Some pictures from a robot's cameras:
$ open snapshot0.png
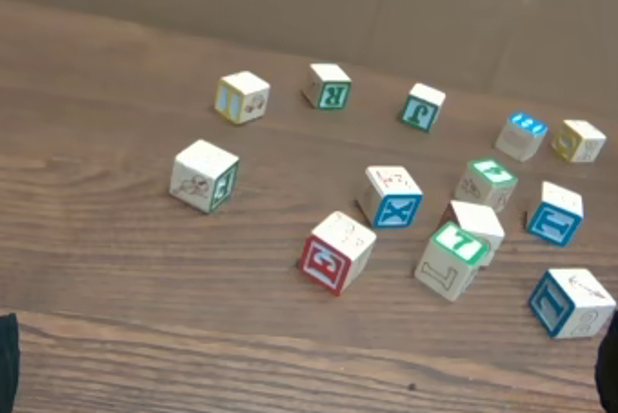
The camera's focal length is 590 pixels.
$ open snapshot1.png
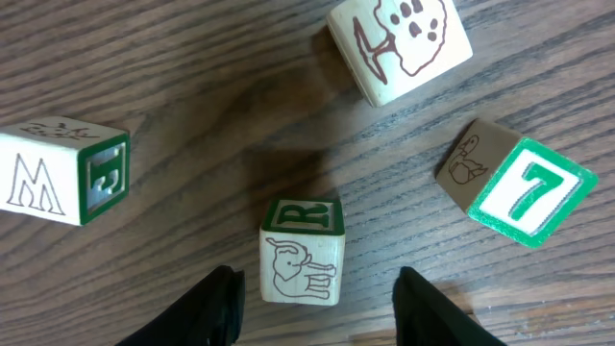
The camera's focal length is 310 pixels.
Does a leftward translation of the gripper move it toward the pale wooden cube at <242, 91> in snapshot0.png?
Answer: yes
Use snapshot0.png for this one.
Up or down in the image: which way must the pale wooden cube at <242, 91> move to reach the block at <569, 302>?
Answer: down
